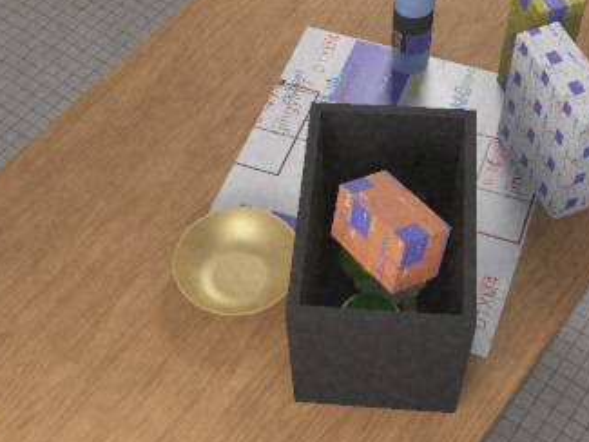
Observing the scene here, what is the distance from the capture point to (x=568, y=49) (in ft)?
4.02

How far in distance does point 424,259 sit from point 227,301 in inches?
12.84

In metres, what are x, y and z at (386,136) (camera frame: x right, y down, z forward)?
(0.115, -0.104, 1.187)

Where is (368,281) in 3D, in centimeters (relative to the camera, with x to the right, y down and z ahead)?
(10.0, 8.1, 126.5)

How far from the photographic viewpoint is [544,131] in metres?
1.26

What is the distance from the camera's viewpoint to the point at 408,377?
3.576ft

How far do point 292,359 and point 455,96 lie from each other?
0.57 metres

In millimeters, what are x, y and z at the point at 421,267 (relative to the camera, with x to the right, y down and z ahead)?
(141, 51, 1046)

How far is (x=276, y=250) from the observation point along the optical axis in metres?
1.29

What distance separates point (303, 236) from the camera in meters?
1.05

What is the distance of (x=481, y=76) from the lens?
147.8cm

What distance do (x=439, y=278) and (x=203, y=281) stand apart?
0.32 metres

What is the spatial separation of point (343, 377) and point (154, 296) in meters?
0.31

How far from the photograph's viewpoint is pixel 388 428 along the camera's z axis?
3.779 ft

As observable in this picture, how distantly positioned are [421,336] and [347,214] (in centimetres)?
16.5

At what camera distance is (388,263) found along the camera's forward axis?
103.3cm

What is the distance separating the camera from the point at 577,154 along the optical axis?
3.949ft
